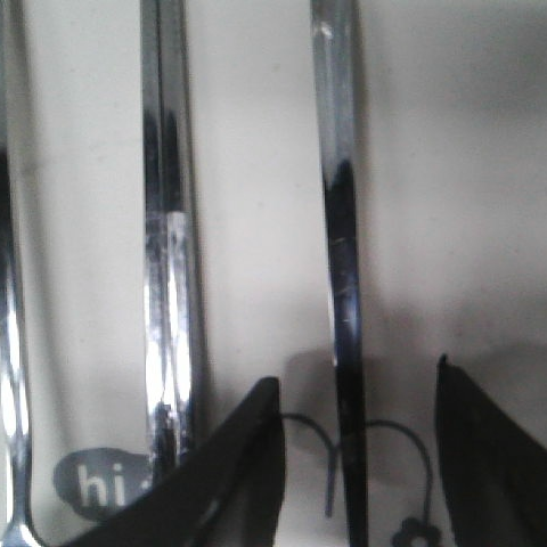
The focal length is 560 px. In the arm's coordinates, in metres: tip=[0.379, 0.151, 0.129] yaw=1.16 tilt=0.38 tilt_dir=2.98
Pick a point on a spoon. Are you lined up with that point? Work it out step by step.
Spoon: pixel (23, 524)
Spot straight below the gripper: (368, 399)
Offset right in the image ≈ -0.082 m
Offset up in the image ≈ -0.028 m
Image right, in the arm's axes = (cos(yaw), sin(yaw)) = (cos(1.16), sin(1.16)) = (0.399, 0.917)
Image up, in the arm's axes = (-sin(yaw), cos(yaw)) = (-0.917, 0.399)
Move = offset right × image right + offset up × image up = -0.082 × (0.399, 0.917) + (-0.028) × (-0.917, 0.399) = (-0.007, -0.086) m
New position = tip + move = (0.379, 0.151) + (-0.007, -0.086) = (0.372, 0.065) m
Length of the move = √((-0.007)² + (-0.086)²) = 0.086 m
Lined up (within 0.02 m)? 0.086 ≥ 0.02, so no
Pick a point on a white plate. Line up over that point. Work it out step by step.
White plate: pixel (519, 119)
Spot straight below the gripper: (368, 399)
Offset right in the image ≈ 0.035 m
Offset up in the image ≈ 0.063 m
Image right, in the arm's axes = (cos(yaw), sin(yaw)) = (cos(1.16), sin(1.16)) = (0.399, 0.917)
Image up, in the arm's axes = (-sin(yaw), cos(yaw)) = (-0.917, 0.399)
Move = offset right × image right + offset up × image up = 0.035 × (0.399, 0.917) + 0.063 × (-0.917, 0.399) = (-0.044, 0.057) m
New position = tip + move = (0.379, 0.151) + (-0.044, 0.057) = (0.335, 0.208) m
Length of the move = √((-0.044)² + 0.057²) = 0.072 m
Lined up already (within 0.02 m)? 0.072 ≥ 0.02, so no
